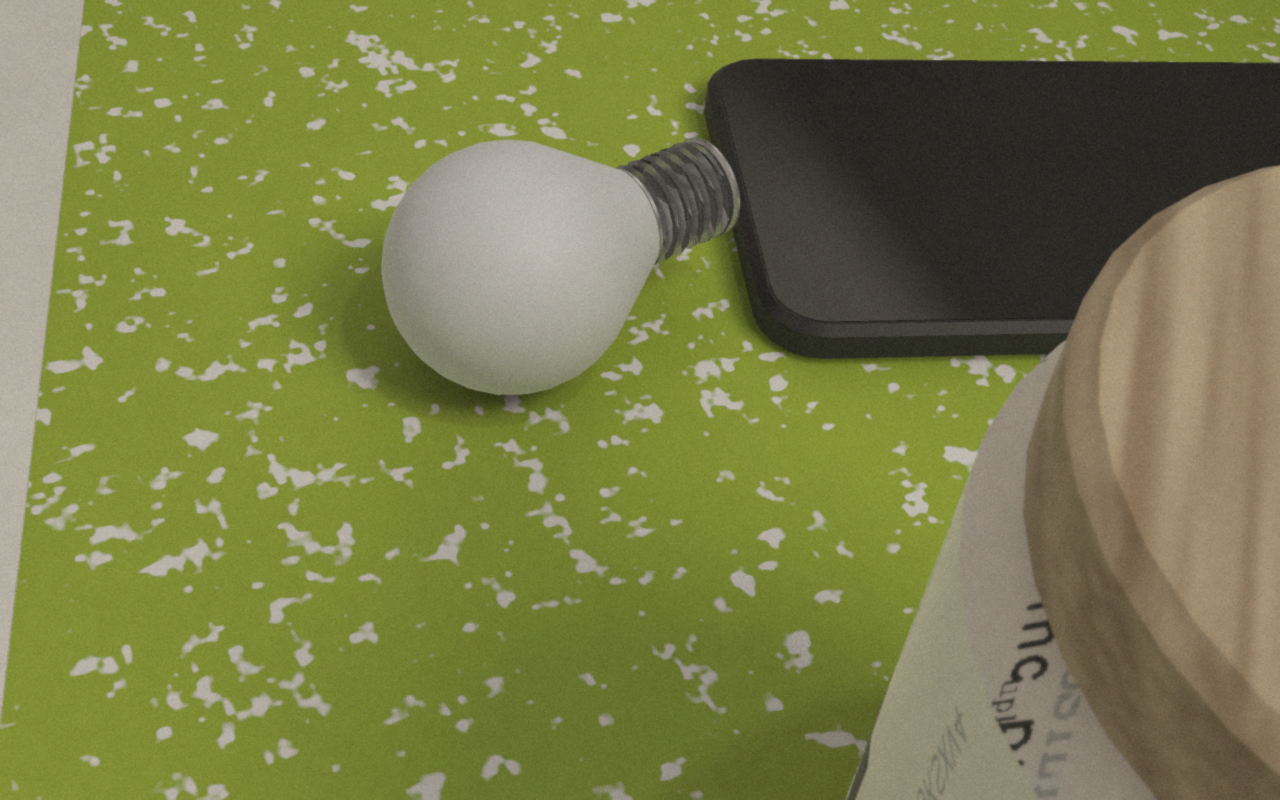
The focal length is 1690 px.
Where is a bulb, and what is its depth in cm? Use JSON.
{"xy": [540, 254], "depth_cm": 24.1}
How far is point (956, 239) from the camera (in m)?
0.292
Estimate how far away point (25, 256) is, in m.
0.277
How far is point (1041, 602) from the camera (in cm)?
12.9
